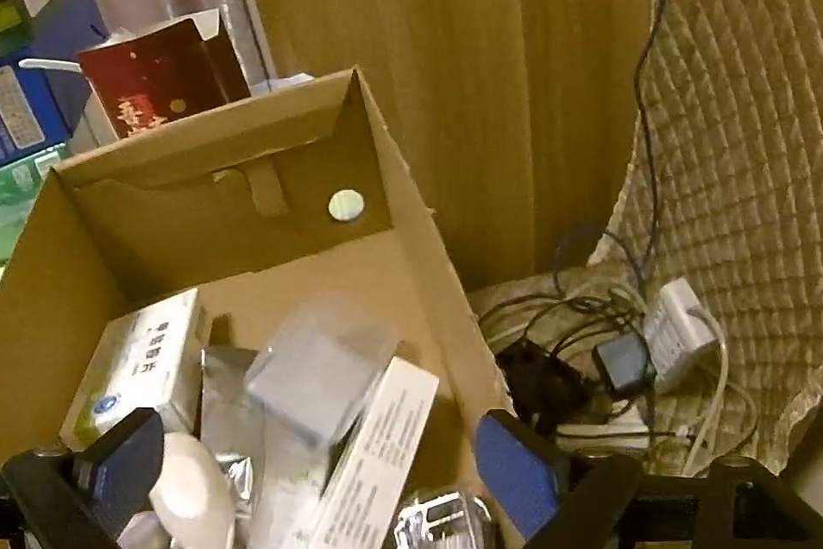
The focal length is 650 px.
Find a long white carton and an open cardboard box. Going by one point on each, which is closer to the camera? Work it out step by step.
Long white carton: pixel (373, 471), depth ≈ 26.7 cm
Open cardboard box: pixel (10, 291), depth ≈ 31.5 cm
Comparison: 26.7 < 31.5
Answer: long white carton
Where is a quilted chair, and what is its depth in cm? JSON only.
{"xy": [795, 151], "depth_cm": 46.6}
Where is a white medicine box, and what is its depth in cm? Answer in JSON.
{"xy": [141, 359], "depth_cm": 36.1}
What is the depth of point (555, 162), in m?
0.860
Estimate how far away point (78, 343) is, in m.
0.375
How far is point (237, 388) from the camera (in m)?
0.316
